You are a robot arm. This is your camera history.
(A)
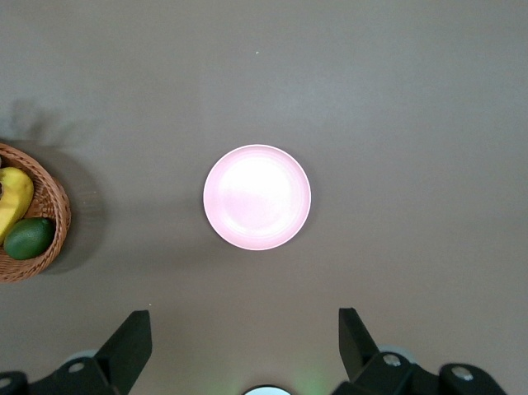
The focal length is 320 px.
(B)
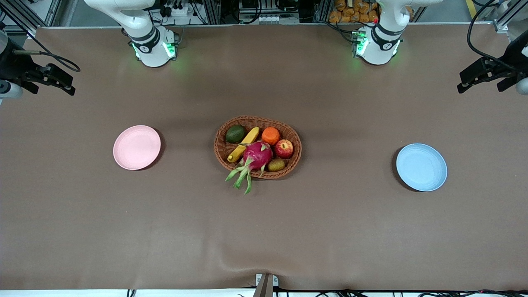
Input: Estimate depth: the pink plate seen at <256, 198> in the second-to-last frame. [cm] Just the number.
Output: 60.0
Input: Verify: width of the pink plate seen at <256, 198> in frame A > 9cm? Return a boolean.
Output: True
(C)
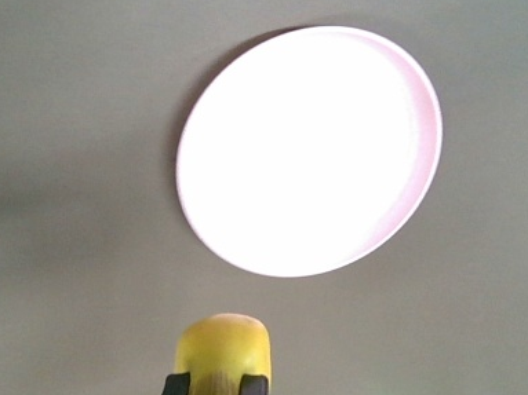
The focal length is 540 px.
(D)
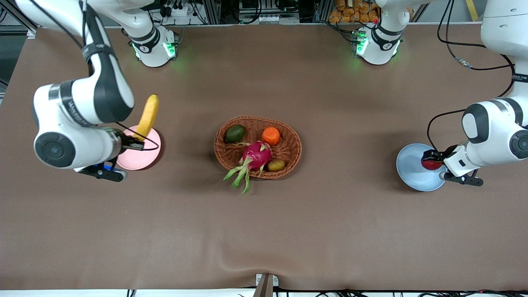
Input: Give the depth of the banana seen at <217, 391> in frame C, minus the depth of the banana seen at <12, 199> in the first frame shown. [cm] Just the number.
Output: -39.8
